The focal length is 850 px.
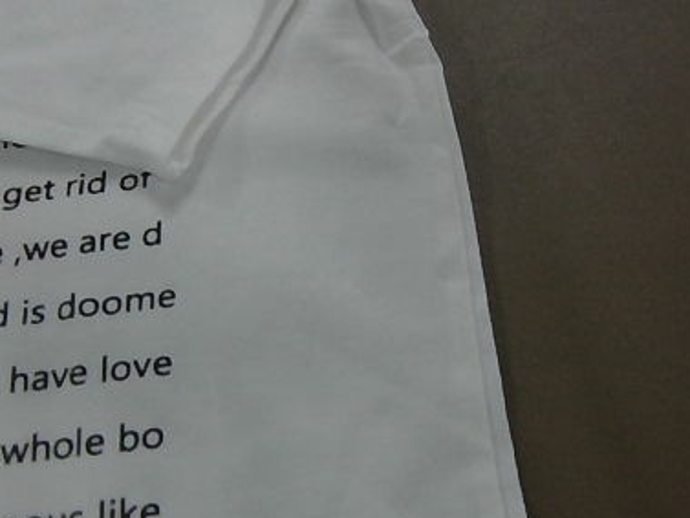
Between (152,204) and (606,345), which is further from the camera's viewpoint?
(152,204)

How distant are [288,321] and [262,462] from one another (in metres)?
0.044

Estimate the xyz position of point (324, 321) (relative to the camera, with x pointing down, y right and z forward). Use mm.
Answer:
(20, -6, 274)

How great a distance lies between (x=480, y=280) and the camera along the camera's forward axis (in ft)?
0.895

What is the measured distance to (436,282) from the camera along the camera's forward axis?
0.899 ft

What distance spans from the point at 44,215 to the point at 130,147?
3.7 centimetres

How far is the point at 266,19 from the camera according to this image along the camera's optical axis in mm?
314

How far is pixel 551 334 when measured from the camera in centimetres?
26.5

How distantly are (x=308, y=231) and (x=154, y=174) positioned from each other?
58mm

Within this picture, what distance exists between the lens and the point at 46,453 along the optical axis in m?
0.272

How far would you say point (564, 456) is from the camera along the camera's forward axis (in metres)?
0.252

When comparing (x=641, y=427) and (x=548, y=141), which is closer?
(x=641, y=427)

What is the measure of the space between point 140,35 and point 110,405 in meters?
0.136

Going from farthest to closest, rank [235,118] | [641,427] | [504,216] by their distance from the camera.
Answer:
1. [235,118]
2. [504,216]
3. [641,427]

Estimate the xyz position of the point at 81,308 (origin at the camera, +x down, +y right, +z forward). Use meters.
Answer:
(0.016, -0.086, 0.287)

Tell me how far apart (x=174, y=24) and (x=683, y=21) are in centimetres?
18.7

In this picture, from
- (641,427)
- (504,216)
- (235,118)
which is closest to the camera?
(641,427)

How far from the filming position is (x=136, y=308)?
28.4cm

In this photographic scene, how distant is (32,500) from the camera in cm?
26.8

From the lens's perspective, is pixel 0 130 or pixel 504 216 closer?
pixel 504 216

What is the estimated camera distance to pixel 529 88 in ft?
0.973

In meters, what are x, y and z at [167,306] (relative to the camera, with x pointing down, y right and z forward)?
(0.015, -0.058, 0.283)

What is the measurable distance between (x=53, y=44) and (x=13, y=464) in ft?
0.495
